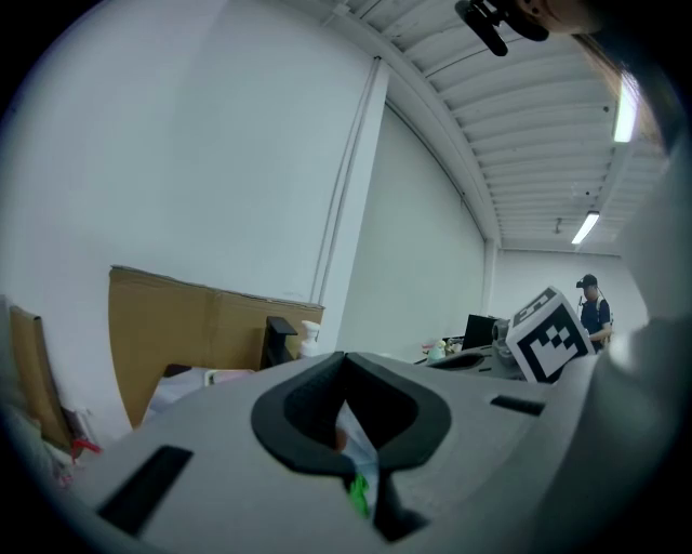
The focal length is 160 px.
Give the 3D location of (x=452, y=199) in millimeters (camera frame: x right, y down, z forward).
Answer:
(1341, -935, 1709)

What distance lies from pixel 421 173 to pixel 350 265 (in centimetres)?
127.4

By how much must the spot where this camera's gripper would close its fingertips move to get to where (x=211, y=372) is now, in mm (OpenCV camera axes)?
(-310, 169, 163)

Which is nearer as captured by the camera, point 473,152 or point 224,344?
point 224,344

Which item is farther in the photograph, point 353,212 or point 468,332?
point 468,332

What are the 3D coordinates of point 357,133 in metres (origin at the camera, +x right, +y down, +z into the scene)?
(0.055, -0.620, 0.582)

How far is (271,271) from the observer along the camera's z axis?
44.6cm

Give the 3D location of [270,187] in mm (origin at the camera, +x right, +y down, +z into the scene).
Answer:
(-219, -258, 425)

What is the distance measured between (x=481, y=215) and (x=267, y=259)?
11.583 feet

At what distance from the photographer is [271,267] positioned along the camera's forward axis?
445 mm

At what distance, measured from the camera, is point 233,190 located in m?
0.36

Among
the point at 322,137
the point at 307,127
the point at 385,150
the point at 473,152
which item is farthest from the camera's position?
the point at 473,152

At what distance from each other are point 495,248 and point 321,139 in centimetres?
454.7

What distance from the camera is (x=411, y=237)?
1.15 metres

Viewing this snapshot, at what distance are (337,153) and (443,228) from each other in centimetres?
144.5

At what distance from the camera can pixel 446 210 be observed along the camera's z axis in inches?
61.34

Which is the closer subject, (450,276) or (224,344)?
(224,344)

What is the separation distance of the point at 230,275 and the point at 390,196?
3.298 ft

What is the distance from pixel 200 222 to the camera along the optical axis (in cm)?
32.4

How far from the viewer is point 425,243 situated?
1.28m

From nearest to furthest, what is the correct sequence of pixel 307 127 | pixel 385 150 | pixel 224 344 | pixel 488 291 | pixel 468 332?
pixel 224 344
pixel 307 127
pixel 385 150
pixel 468 332
pixel 488 291

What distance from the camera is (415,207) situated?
1179 mm

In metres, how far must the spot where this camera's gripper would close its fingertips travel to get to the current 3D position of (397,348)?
1.23

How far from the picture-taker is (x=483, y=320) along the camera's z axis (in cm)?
105.7

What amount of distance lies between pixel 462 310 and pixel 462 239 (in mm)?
1046

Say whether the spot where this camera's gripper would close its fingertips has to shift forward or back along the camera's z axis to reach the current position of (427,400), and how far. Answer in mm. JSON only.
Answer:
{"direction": "back", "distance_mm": 59}

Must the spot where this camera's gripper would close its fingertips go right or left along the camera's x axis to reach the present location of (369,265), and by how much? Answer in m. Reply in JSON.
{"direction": "right", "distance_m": 0.130}
